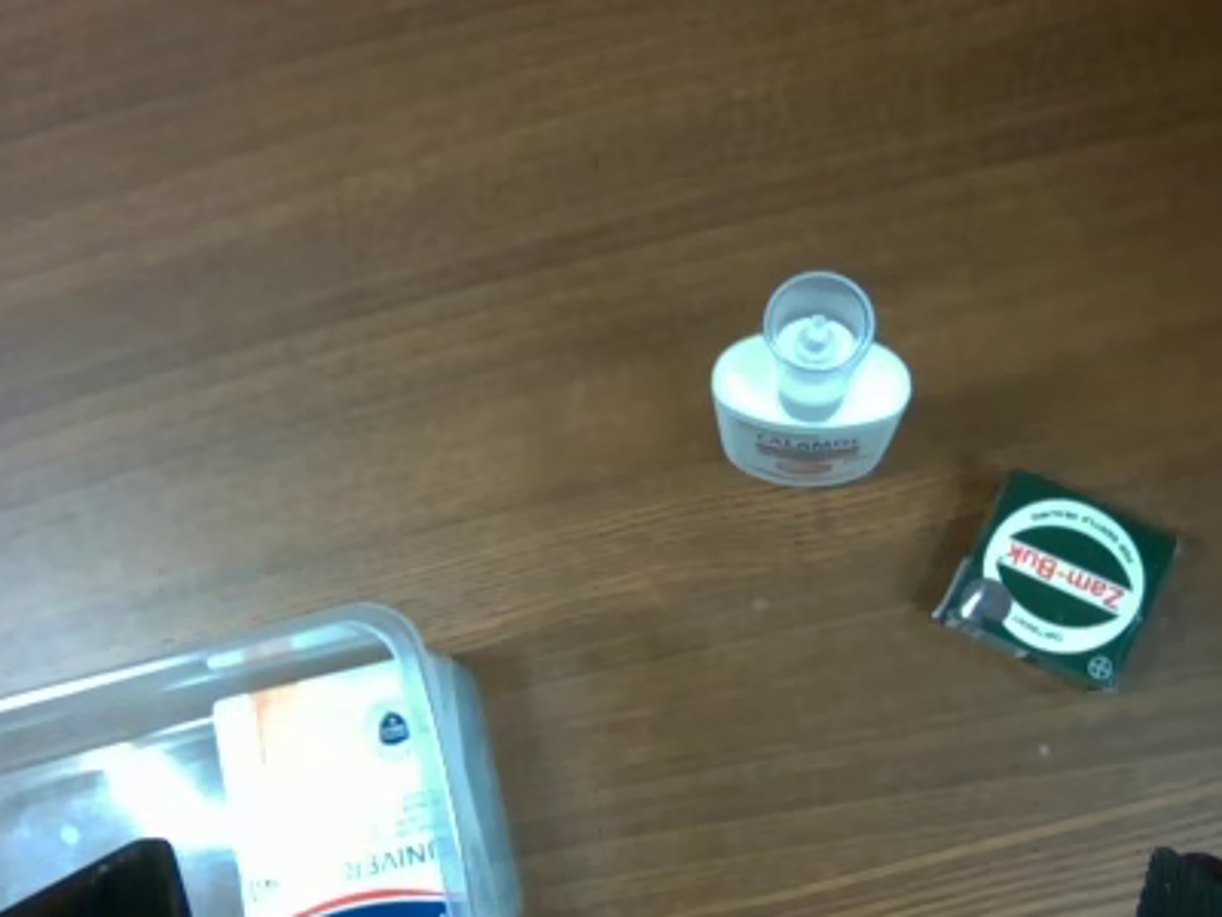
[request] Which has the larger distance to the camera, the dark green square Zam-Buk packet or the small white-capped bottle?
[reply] the dark green square Zam-Buk packet
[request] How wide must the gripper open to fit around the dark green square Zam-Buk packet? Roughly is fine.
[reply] about 65mm
